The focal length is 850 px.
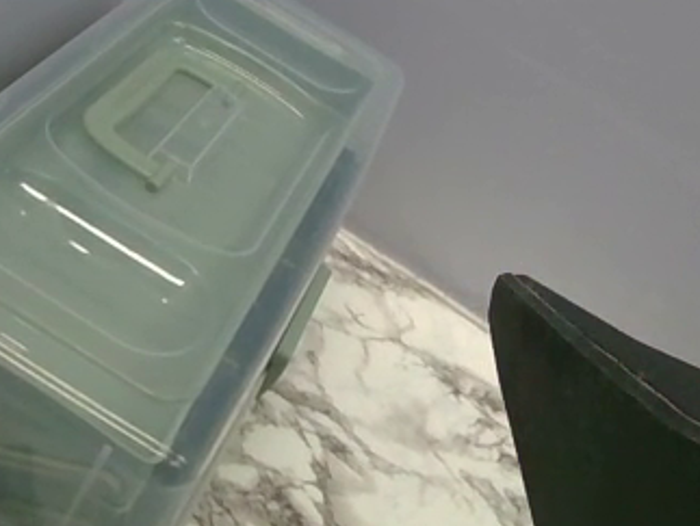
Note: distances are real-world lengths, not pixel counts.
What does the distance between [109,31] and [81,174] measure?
0.428 feet

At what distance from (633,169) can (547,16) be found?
0.484 ft

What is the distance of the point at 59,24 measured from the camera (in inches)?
23.92

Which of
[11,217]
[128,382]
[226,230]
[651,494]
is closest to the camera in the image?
[651,494]

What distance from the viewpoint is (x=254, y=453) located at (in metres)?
0.619

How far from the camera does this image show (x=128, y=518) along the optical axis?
36.8 centimetres

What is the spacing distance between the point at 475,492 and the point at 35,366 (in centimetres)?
43.7

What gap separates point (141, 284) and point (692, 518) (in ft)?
1.095

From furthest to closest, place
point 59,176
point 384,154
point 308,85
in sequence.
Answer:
point 384,154, point 308,85, point 59,176

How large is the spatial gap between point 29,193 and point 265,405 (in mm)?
305

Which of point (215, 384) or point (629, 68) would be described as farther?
point (629, 68)

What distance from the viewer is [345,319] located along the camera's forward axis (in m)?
0.747

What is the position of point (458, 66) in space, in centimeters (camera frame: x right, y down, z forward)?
(8.9, -16.5, 70.5)

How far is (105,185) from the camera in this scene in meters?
0.420

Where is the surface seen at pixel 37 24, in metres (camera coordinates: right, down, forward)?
(-0.221, -0.169, 0.573)

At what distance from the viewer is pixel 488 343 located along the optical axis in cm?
81.6

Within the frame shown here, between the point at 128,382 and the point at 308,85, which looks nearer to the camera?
the point at 128,382

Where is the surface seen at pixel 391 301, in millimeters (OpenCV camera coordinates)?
(36, 34, 790)

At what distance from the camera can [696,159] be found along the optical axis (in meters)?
0.687

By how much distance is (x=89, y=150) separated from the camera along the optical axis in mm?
430

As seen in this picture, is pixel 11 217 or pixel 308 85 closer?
pixel 11 217

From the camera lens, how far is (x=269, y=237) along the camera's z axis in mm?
464

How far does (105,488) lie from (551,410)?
0.282 meters
